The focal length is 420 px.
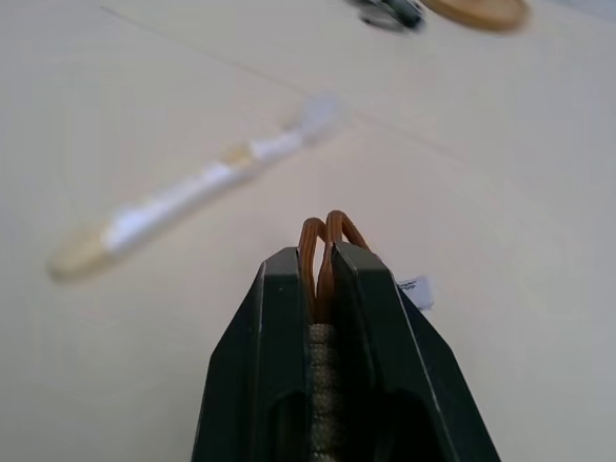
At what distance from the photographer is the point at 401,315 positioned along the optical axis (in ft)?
0.218

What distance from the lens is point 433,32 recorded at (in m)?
0.380

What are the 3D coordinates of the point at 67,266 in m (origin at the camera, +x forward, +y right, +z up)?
(0.175, -0.103, -0.015)

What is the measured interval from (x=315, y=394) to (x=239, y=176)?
162 millimetres

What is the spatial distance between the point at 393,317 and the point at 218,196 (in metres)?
0.159

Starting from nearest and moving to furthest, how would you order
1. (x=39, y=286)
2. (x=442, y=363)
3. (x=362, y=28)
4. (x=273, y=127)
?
1. (x=442, y=363)
2. (x=39, y=286)
3. (x=273, y=127)
4. (x=362, y=28)

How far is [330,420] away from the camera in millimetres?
67

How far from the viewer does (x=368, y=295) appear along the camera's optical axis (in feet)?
0.228

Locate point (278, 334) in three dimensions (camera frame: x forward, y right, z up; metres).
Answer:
(0.062, -0.004, -0.015)

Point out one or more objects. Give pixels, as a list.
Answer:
- brown leather strap (323, 237)

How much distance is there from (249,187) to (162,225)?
50 millimetres

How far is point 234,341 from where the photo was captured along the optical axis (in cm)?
6.6

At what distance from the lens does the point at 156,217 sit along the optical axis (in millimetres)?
188

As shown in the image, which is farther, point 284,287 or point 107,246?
point 107,246

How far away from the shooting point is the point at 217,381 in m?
0.060

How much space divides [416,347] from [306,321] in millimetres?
17

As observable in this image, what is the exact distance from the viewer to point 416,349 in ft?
0.205

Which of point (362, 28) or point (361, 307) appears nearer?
point (361, 307)
